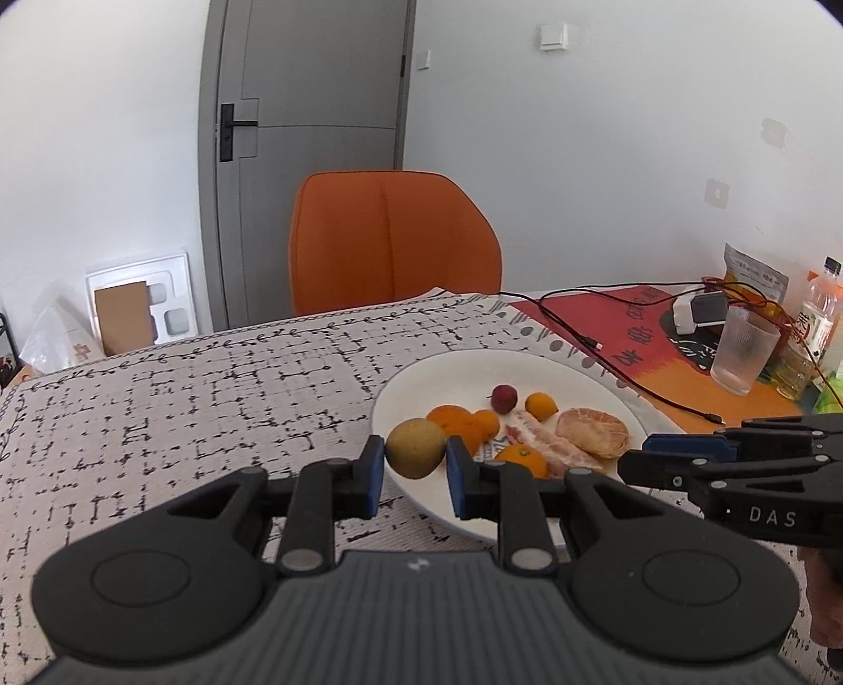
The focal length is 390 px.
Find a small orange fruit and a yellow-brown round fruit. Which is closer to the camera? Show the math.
Small orange fruit: pixel (540, 405), depth ≈ 31.3 cm
Yellow-brown round fruit: pixel (417, 441), depth ≈ 14.5 cm
Comparison: 14.5 < 31.3
Closer to the camera: yellow-brown round fruit
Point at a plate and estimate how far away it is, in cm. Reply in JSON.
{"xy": [463, 377], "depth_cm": 33.6}
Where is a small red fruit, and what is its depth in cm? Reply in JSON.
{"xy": [505, 398], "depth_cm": 31.8}
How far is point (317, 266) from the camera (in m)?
0.637
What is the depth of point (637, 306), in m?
0.638
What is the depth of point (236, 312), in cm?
156.7
